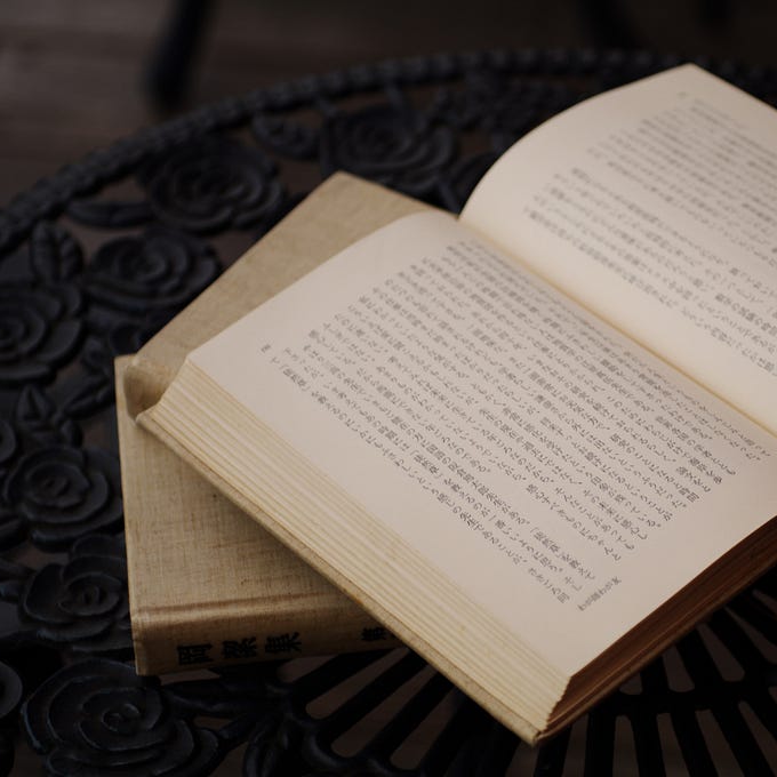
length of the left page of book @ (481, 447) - 18.1 cm.
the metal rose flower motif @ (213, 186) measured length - 5.7 cm.
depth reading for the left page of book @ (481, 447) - 62.5 cm.
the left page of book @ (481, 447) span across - 11.6 cm.
